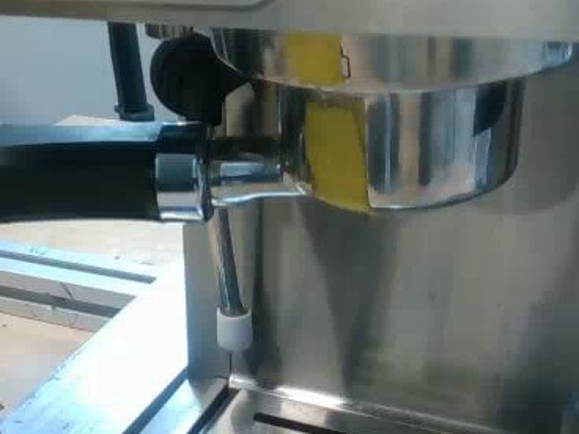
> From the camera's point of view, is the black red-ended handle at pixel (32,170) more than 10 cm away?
yep
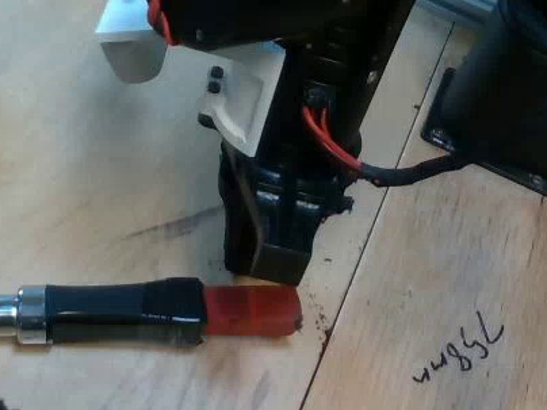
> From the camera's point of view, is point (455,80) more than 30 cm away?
yep
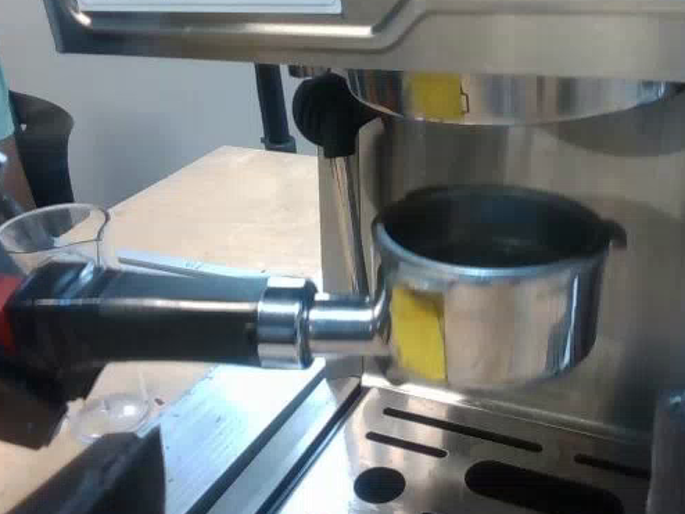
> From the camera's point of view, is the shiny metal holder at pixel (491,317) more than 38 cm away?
nope
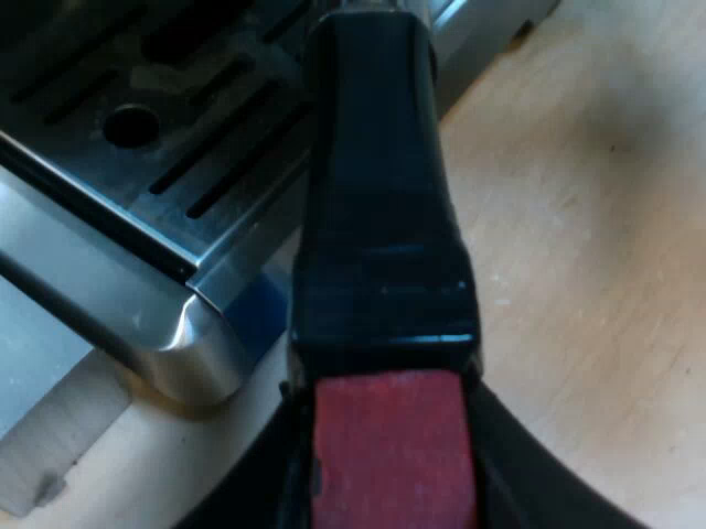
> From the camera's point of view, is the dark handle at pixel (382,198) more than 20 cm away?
nope
